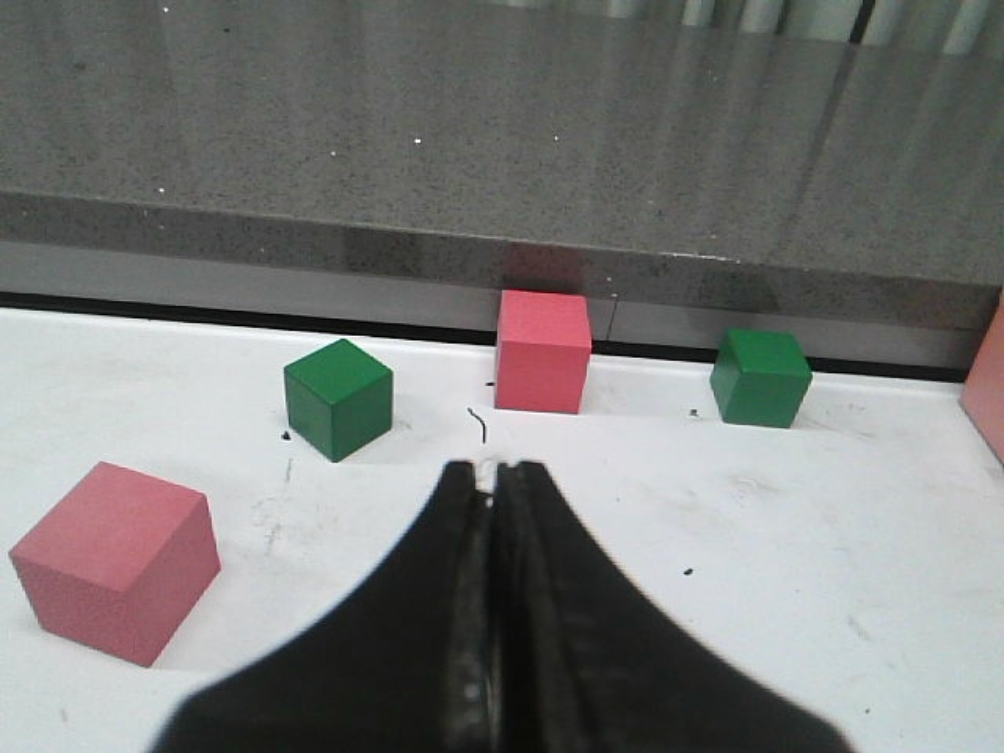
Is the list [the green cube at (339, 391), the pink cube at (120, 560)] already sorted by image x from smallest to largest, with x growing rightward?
no
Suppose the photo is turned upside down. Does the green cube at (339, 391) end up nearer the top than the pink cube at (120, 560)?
no
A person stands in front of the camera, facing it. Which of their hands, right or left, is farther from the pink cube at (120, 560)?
left
